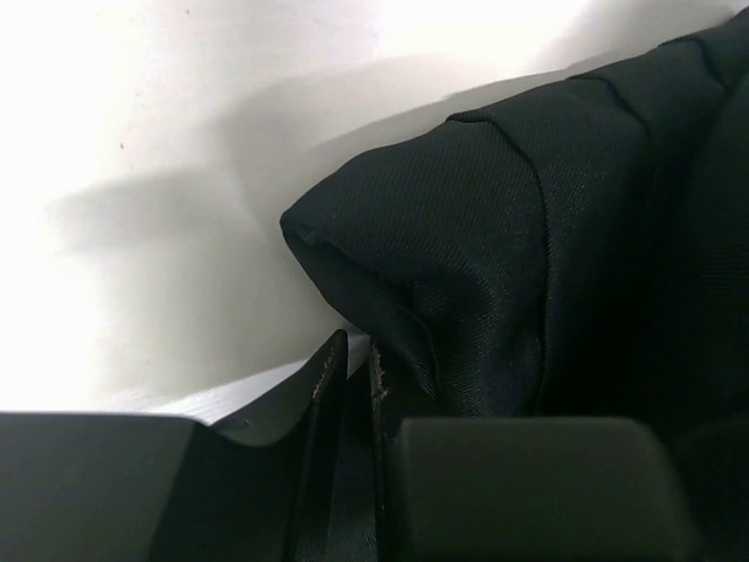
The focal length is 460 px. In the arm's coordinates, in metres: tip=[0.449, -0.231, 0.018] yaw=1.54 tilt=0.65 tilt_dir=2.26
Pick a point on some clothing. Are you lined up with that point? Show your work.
Clothing: pixel (527, 258)
Spot straight below the gripper: (355, 336)
Offset right in the picture ≈ 0.031 m
Offset up in the picture ≈ 0.035 m
Picture right, in the arm's axes = (cos(yaw), sin(yaw)) = (cos(1.54), sin(1.54)) = (0.031, 1.000)
Picture up, in the arm's axes = (-sin(yaw), cos(yaw)) = (-1.000, 0.031)
Move = offset right × picture right + offset up × picture up = 0.031 × (0.031, 1.000) + 0.035 × (-1.000, 0.031) = (-0.034, 0.032) m
Goal = tip + move = (0.449, -0.231) + (-0.034, 0.032) = (0.415, -0.199) m
Length of the move = √((-0.034)² + 0.032²) = 0.047 m
Lined up (within 0.02 m)? 0.047 ≥ 0.02, so no
